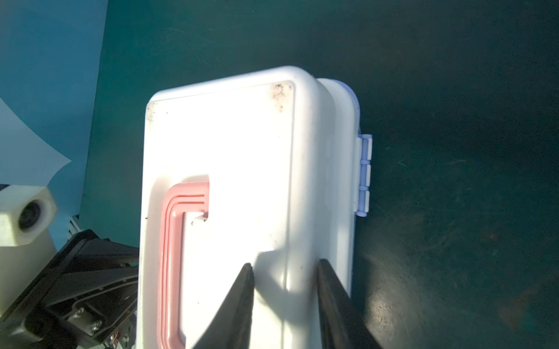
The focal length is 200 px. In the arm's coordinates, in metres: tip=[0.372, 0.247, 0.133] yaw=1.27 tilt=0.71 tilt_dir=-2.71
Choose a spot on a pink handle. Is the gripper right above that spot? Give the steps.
Pink handle: at (187, 198)
Spot straight below the gripper: (277, 277)
Gap right in the image ~ -0.060 m
Gap up in the image ~ 0.033 m
Image right, in the arm's axes = (cos(yaw), sin(yaw)) = (cos(1.27), sin(1.27)) = (0.296, 0.955)
Image up, in the arm's axes = (-sin(yaw), cos(yaw)) = (-0.955, 0.296)
Move = gap right * image right + gap up * image up = -0.060 * (0.296, 0.955) + 0.033 * (-0.955, 0.296) = (-0.049, -0.048) m
Target = tip + move = (0.372, 0.247) + (-0.049, -0.048) = (0.323, 0.199) m
Distance to move = sqrt((-0.049)**2 + (-0.048)**2) = 0.069 m
Lined up (within 0.02 m)? 0.069 >= 0.02, so no
